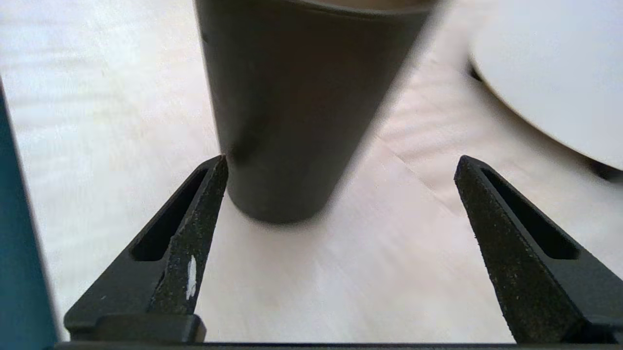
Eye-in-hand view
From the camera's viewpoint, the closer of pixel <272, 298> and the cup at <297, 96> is the cup at <297, 96>.
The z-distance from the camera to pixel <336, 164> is 13.1 centimeters.
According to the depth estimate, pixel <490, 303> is 15.8 centimeters from the camera.
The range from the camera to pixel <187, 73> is 22.6 centimeters.
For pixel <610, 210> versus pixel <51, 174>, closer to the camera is pixel <51, 174>.
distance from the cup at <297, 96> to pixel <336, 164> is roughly 4.3 centimeters
